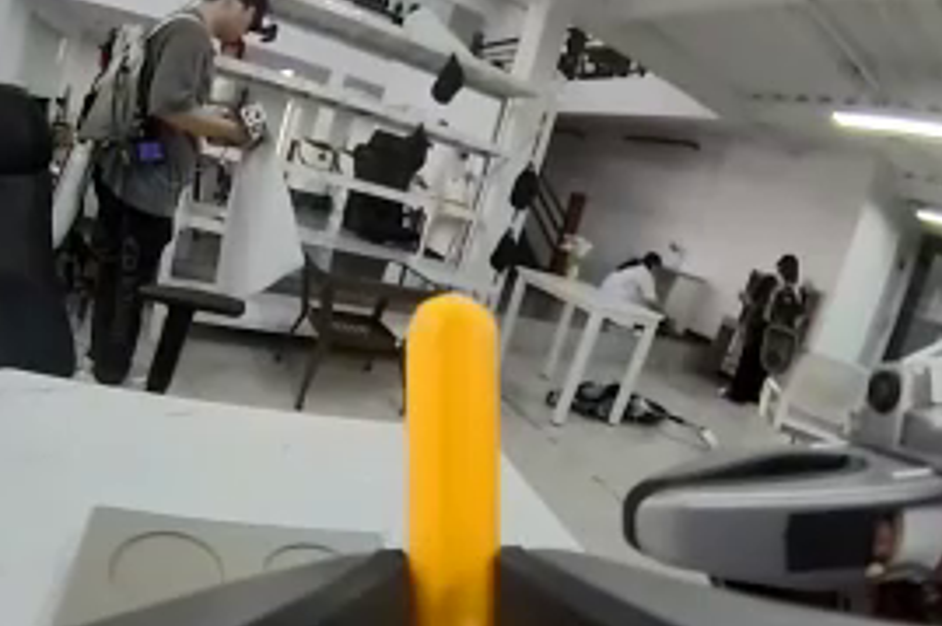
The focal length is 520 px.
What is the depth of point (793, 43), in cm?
314.2
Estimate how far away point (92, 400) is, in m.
0.564
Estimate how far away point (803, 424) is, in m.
2.720
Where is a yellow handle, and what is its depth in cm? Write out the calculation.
Location: (453, 337)
Endpoints: (409, 532), (497, 533)
Apparent size = sqrt((497 - 409)**2 + (533 - 532)**2) = 88 px
Physical size ~ 1.9 cm
Depth = focal length * physical size / apparent size = 520 * 1.9 / 88 = 11.2 cm
